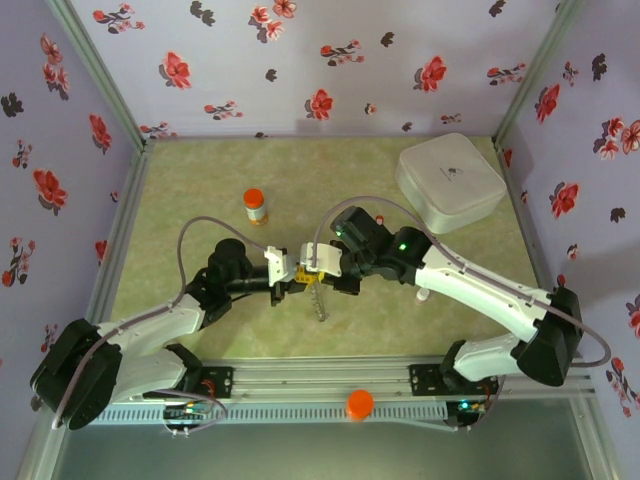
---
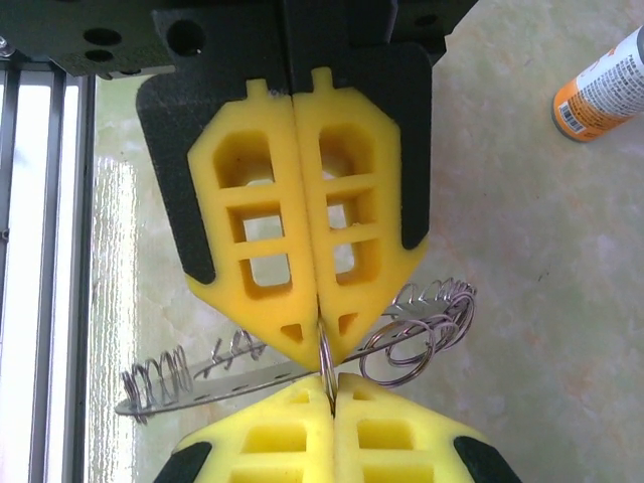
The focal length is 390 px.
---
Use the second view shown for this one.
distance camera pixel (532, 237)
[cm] 31.4 centimeters
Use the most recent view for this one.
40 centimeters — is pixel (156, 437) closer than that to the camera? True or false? true
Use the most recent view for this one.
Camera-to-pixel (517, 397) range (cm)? 28.8 centimeters
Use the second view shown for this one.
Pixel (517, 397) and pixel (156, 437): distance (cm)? 25.3 centimeters
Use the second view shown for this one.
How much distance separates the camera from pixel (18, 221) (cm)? 26.0 centimeters
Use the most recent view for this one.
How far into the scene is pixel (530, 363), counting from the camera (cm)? 29.4 centimeters
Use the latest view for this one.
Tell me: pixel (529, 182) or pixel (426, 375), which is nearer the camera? pixel (426, 375)
